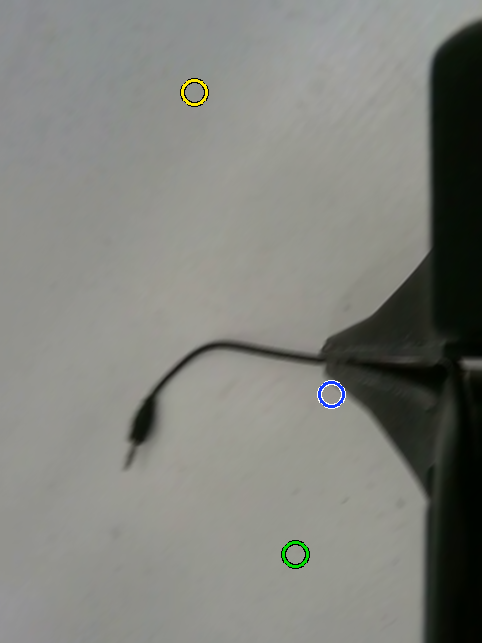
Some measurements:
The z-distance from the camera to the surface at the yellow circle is 20.4cm.
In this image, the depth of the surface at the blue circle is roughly 19.3cm.
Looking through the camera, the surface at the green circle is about 21.0cm away.
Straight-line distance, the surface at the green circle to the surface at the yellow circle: 18.5cm.
